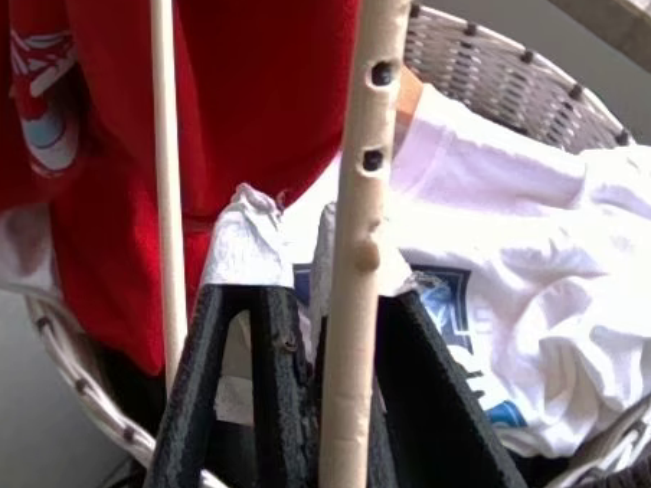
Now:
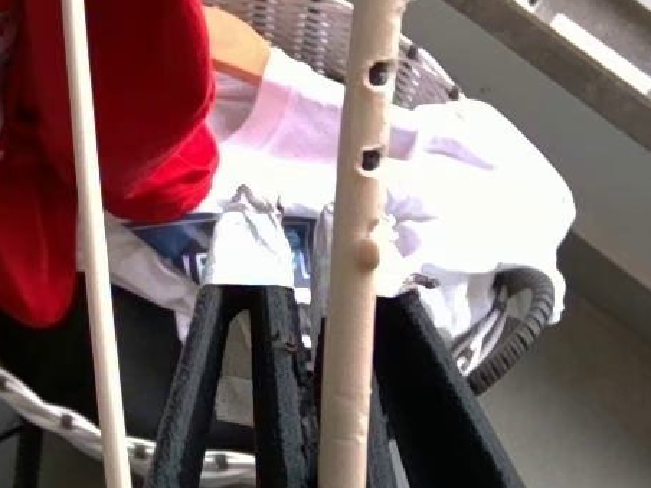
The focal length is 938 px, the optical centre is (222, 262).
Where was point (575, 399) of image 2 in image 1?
out of view
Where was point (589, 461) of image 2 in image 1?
out of view
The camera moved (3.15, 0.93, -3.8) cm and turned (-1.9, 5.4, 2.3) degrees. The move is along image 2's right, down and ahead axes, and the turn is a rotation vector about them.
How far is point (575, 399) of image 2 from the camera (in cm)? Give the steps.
Same point in image 1: out of view, so can't triangulate
Depth: about 93.4 cm
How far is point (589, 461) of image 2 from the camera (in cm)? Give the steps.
Same point in image 1: out of view, so can't triangulate
Depth: about 91.1 cm
